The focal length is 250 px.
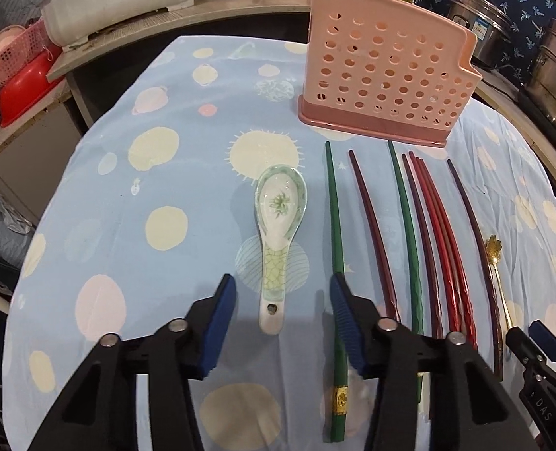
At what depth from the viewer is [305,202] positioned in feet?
0.587

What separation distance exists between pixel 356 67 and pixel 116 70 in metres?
0.500

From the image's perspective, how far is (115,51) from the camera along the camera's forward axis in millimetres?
309

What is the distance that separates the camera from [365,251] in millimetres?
166

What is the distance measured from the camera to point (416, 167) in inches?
8.28

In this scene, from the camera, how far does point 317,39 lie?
0.158 metres

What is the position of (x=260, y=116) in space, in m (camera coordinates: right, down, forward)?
(-0.018, -0.111, 0.232)

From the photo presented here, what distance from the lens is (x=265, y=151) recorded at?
0.207 m

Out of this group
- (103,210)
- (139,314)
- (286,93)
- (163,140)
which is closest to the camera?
(139,314)

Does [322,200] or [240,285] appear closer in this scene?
[240,285]

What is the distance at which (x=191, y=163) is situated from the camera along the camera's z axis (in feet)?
0.642

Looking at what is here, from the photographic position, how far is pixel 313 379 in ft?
0.401

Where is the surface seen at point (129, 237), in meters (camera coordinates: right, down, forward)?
(-0.110, 0.010, 0.158)

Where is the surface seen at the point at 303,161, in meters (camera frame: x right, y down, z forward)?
(0.022, -0.054, 0.204)

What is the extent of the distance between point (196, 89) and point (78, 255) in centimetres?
22.6

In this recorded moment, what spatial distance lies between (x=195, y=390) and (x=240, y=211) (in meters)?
0.126

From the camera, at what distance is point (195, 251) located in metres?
0.159

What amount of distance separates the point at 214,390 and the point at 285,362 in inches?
1.79

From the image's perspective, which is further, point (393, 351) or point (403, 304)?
point (403, 304)

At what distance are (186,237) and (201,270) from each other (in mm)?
27

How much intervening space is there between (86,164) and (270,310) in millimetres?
228

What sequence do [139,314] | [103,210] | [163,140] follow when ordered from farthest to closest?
1. [163,140]
2. [103,210]
3. [139,314]
